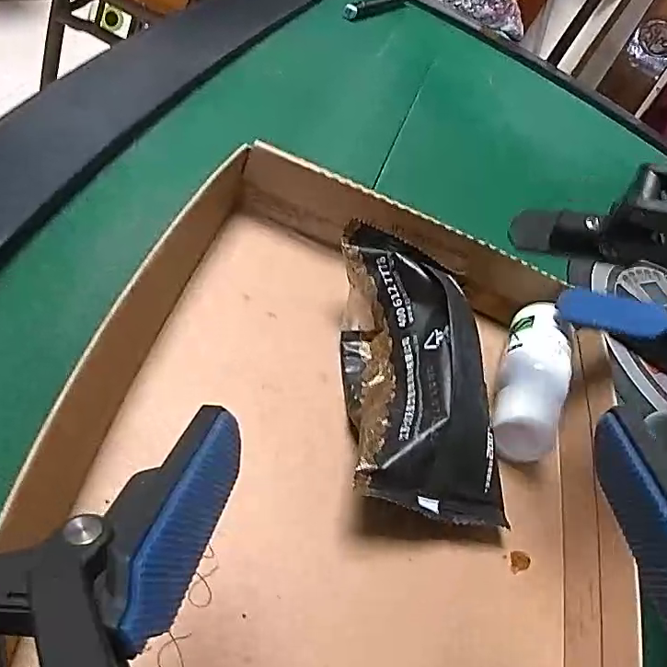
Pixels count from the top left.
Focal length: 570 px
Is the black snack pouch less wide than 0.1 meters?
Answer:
Yep.
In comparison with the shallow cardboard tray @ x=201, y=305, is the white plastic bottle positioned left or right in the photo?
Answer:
Right.
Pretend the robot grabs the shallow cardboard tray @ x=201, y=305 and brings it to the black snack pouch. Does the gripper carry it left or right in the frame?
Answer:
Right.
